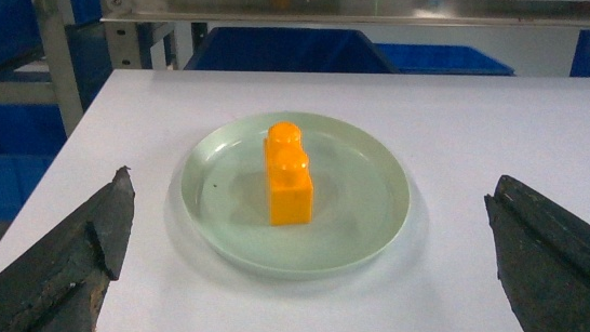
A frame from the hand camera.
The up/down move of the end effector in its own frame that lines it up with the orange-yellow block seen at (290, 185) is 14.1 centimeters down.
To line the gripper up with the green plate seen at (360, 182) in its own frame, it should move 6.9 centimeters right and 17.7 centimeters down.
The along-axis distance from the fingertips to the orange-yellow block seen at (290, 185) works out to 16.3 centimeters.
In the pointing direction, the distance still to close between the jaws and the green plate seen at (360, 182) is 20.7 centimeters.
